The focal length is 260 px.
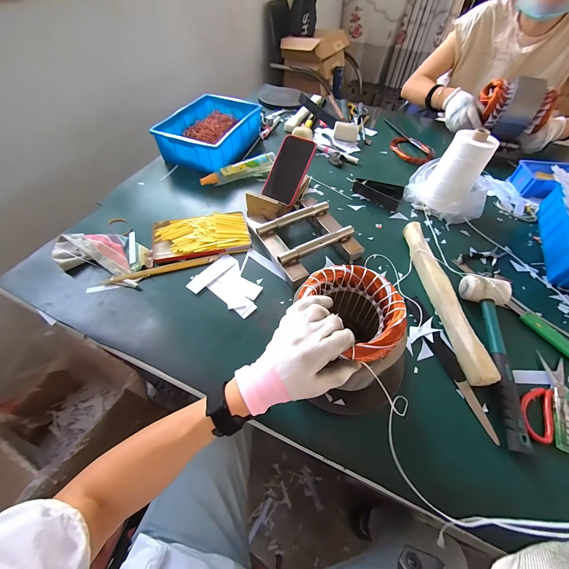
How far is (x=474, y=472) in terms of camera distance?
34.1cm

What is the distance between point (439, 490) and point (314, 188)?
0.637 metres

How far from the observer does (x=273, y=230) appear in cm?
55.3

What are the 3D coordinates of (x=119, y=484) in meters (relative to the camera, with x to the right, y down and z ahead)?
(-0.167, 0.202, 0.264)

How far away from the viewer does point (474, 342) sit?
1.335 ft

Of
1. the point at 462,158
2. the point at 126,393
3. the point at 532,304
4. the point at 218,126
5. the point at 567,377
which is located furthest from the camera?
the point at 218,126

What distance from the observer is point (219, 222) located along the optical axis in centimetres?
58.0

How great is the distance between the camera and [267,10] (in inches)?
52.75

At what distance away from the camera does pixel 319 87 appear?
4.979 feet

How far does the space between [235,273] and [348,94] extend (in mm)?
2525

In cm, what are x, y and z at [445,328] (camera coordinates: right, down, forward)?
(28.0, 7.6, 45.4)

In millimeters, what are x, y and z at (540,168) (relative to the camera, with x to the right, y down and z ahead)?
(653, -296, 666)

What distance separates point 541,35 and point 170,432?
1351 mm

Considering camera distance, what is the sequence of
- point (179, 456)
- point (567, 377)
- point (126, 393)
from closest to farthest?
point (179, 456) < point (567, 377) < point (126, 393)

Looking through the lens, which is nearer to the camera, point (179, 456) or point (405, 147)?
point (179, 456)

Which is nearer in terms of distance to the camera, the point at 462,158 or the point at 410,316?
the point at 410,316

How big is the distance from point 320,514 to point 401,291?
82.4 centimetres

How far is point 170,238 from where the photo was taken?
54.7cm

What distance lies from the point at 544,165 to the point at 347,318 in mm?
707

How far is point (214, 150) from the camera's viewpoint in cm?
64.9

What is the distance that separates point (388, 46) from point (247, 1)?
1.480 meters

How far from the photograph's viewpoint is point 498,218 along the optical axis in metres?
0.635

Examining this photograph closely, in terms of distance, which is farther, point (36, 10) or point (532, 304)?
point (36, 10)
